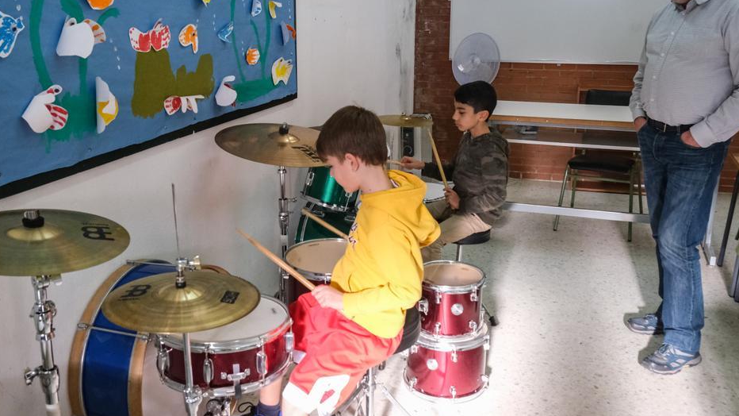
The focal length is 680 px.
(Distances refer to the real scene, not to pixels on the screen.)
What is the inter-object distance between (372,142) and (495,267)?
7.68 feet

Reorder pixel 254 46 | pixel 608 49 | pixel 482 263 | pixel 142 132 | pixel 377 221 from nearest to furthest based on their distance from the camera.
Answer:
1. pixel 377 221
2. pixel 142 132
3. pixel 254 46
4. pixel 482 263
5. pixel 608 49

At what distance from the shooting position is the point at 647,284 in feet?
12.5

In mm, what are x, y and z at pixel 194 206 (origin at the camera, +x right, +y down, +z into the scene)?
(-658, -8, 2551)

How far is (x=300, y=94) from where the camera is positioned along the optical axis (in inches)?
134

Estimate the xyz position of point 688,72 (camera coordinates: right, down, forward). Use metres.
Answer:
(1.23, -0.52, 2.68)

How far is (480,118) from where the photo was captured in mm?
2981

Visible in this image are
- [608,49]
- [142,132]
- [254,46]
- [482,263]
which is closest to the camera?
[142,132]

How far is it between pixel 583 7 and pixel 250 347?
4.73 m

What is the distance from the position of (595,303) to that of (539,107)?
1.89 metres

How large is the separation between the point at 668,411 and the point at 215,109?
2044 millimetres

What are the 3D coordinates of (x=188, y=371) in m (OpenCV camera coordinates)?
(-0.45, 0.41, 1.70)

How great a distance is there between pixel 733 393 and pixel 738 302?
3.28 feet

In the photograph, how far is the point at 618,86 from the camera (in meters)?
5.66

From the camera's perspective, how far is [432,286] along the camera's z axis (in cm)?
249

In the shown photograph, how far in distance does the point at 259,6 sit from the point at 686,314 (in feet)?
7.17

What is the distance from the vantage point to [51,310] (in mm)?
1510

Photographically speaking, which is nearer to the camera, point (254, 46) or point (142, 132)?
point (142, 132)

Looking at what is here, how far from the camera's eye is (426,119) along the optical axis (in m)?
3.55

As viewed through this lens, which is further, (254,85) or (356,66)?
(356,66)

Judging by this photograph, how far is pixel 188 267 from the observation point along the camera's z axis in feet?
5.81

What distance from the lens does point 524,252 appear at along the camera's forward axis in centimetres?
429

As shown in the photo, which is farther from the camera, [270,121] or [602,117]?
[602,117]
